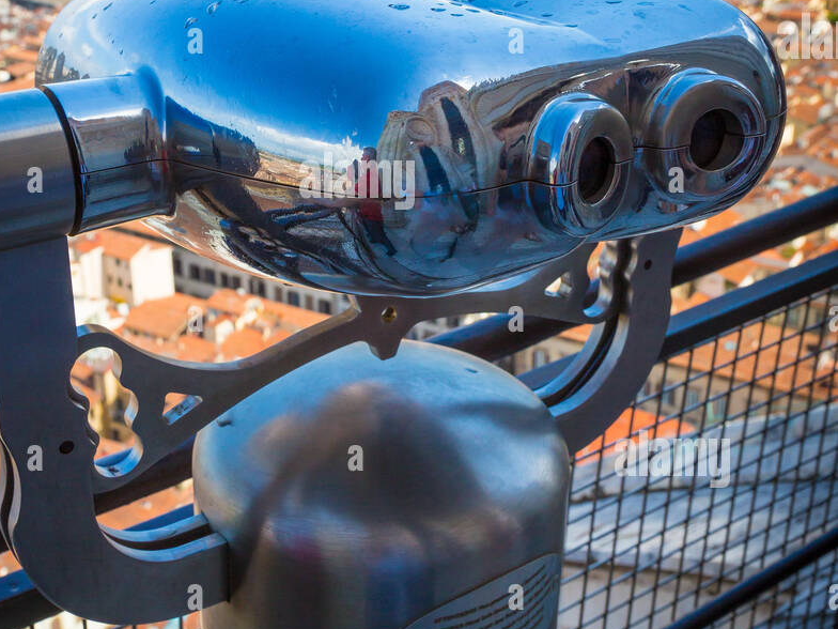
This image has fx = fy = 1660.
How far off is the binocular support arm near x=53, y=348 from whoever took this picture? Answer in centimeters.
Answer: 91.2 cm.
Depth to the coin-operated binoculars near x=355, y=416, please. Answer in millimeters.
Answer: 1039 mm.
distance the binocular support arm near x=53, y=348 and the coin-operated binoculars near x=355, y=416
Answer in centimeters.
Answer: 21.5 cm.
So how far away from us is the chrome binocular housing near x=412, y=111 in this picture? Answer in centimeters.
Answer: 85.9 cm.
